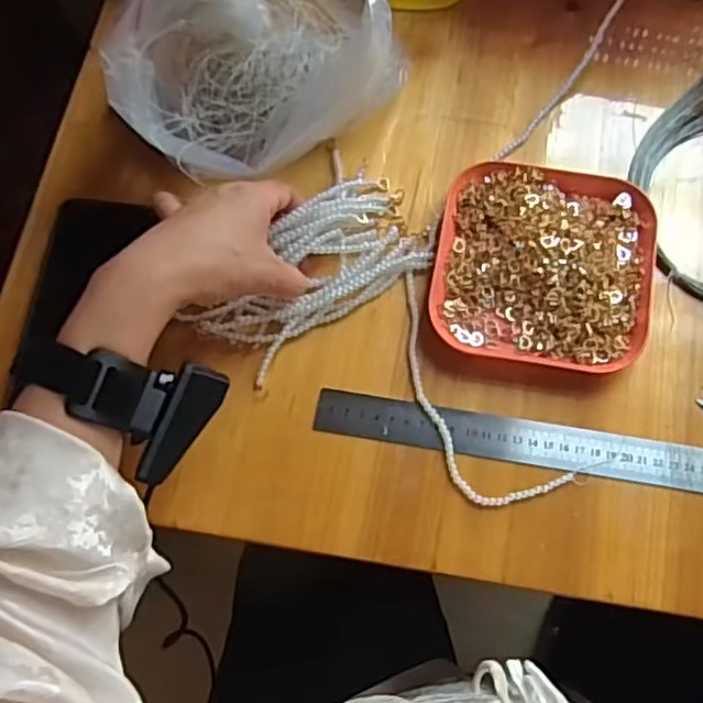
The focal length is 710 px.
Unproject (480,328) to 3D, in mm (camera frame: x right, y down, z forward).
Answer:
(89, -12, 466)

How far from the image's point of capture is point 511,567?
41.2 centimetres

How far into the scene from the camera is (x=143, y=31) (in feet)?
1.541

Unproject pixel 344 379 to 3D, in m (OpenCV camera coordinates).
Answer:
(0.000, 0.022, 0.470)

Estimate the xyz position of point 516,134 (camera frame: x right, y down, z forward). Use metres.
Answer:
(0.125, -0.154, 0.523)

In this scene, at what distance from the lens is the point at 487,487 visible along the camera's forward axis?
0.431 meters

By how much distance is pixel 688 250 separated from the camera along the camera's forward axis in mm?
472

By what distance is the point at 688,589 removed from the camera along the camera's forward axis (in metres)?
0.393

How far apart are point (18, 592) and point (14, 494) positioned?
0.045m

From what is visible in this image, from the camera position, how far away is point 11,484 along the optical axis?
0.342 metres

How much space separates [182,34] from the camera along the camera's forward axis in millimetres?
517

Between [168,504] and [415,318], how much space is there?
0.197 m

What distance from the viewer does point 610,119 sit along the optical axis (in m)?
0.522

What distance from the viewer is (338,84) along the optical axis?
0.456m

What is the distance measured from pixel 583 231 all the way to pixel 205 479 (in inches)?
11.63
